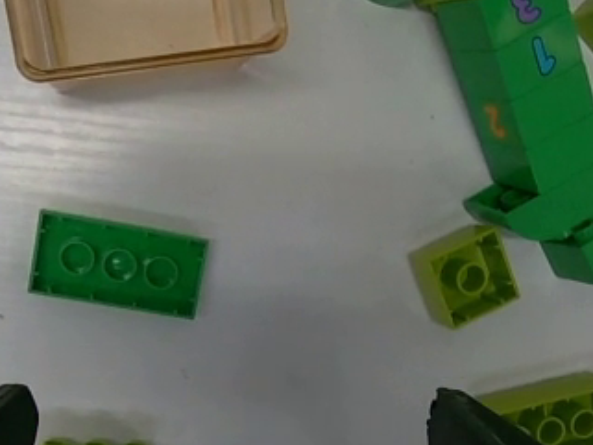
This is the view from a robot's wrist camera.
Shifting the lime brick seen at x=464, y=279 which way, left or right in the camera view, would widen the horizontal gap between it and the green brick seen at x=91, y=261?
right
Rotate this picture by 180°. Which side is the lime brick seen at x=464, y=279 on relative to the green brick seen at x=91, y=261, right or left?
left
